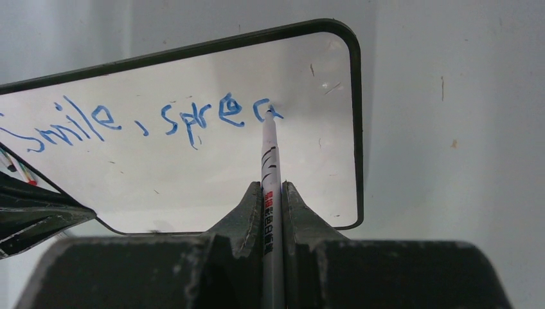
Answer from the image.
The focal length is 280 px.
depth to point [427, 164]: 28.4 centimeters
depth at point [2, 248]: 26.6 centimeters
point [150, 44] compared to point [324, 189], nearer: point [324, 189]
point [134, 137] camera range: 21.0 centimeters
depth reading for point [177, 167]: 23.2 centimeters
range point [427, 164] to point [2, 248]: 42.9 centimeters
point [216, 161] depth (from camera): 22.1 centimeters
